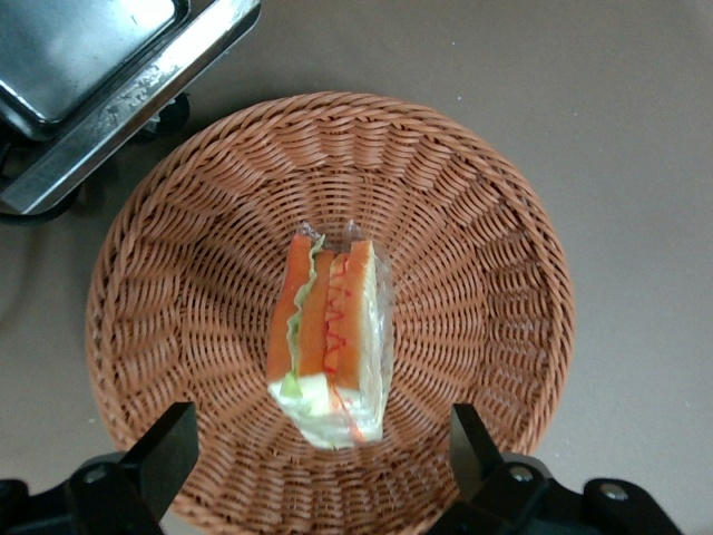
Quick one: depth of the surface at x=26, y=174 (centimetres)? Use a full sentence. In camera coordinates, the surface at x=26, y=174 has a depth of 19.9 cm.
If you stretched a string from the surface at x=176, y=298 straight to the surface at x=166, y=186, how long would it be (centimetres)? Use a full sentence. The distance separating the surface at x=176, y=298 and the surface at x=166, y=186 is roughly 8.3 cm.
Which is the far one, the surface at x=693, y=287 or the sandwich seen at x=328, y=339? Use a full sentence. For the surface at x=693, y=287 versus the sandwich seen at x=328, y=339, the deeper object is the surface at x=693, y=287.
